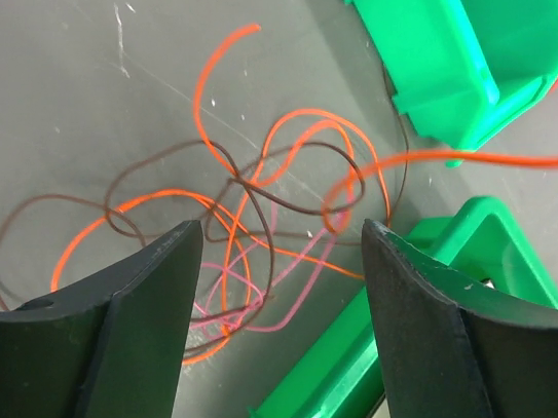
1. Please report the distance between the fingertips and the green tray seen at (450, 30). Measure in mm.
Close to 171 mm.
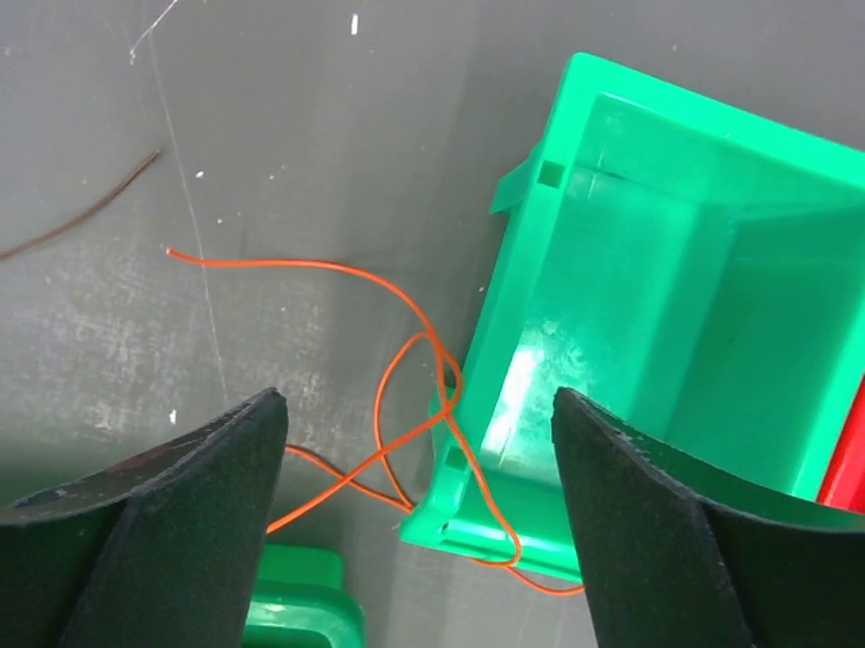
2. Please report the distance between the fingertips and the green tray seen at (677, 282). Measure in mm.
Close to 148 mm.
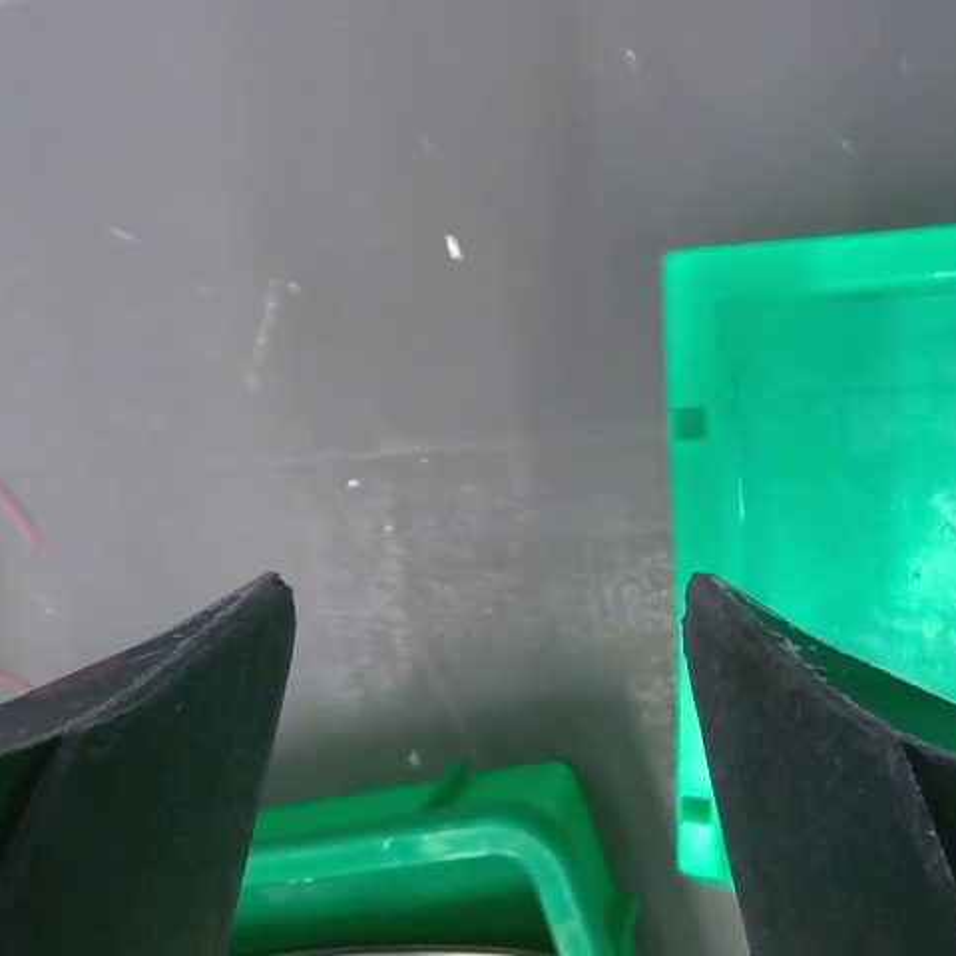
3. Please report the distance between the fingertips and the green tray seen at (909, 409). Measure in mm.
Close to 142 mm.
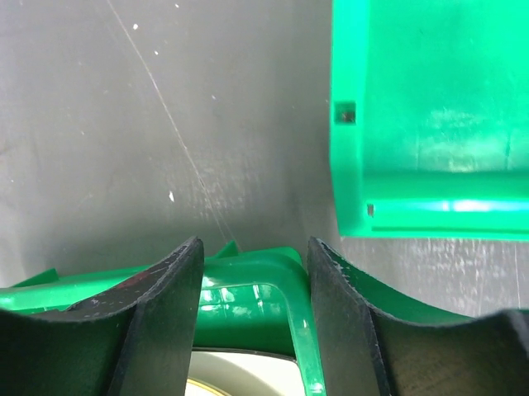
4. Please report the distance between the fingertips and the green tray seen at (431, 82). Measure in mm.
Close to 118 mm.
